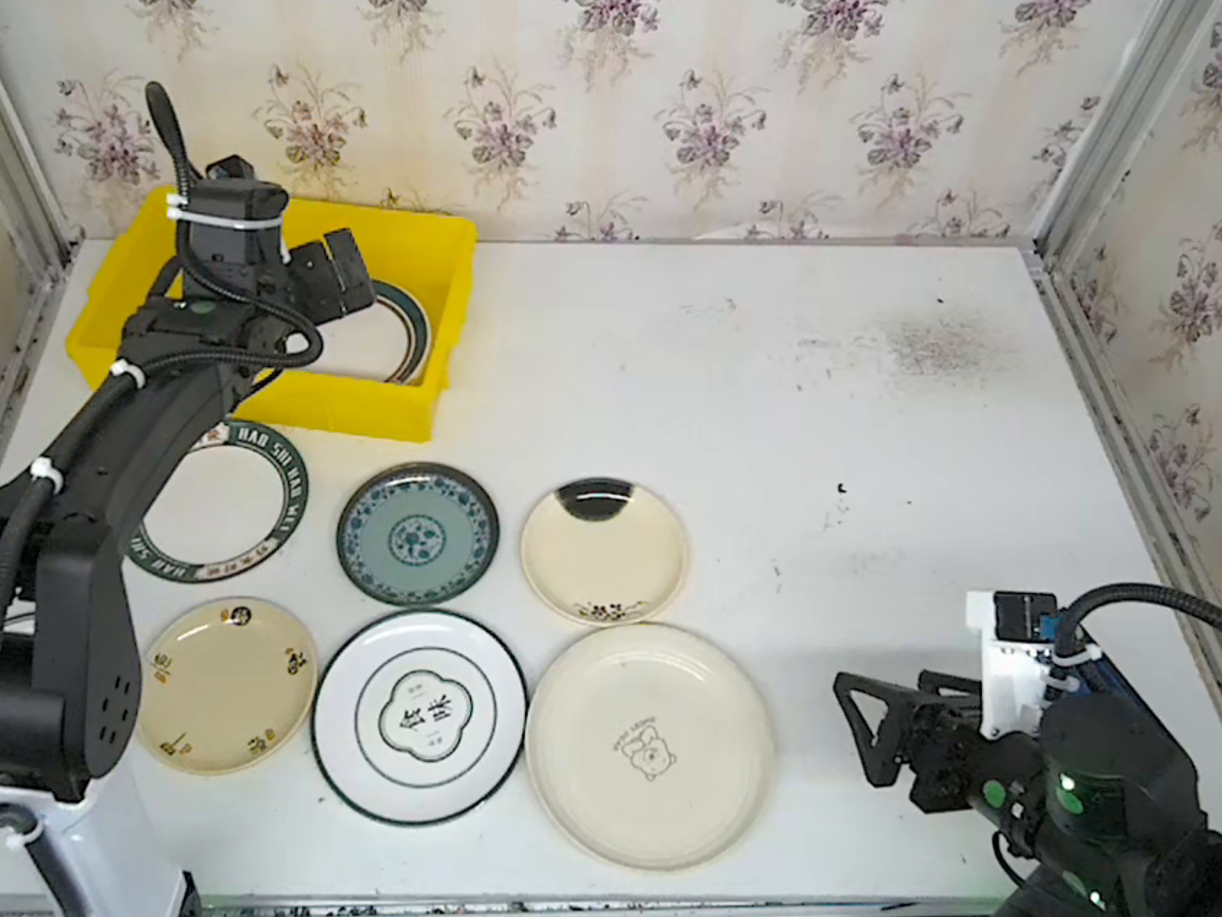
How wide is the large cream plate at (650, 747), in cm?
20.2
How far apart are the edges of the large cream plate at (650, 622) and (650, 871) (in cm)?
19.4
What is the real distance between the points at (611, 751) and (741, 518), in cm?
26.1
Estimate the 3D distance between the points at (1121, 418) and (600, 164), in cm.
63.8
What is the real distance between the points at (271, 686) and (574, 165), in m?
0.66
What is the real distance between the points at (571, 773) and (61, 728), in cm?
47.4
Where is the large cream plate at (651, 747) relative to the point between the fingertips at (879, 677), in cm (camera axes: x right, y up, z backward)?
-15.2, -8.8, -10.2
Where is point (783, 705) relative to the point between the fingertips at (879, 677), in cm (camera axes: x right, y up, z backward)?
-3.9, -6.2, -12.6
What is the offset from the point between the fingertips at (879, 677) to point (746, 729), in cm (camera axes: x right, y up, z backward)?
-7.4, -7.5, -10.5
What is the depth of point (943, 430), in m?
1.10
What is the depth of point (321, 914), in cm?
80.7
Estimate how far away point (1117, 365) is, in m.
1.20
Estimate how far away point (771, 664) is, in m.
0.92
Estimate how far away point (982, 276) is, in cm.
123.9
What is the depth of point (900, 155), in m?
1.22
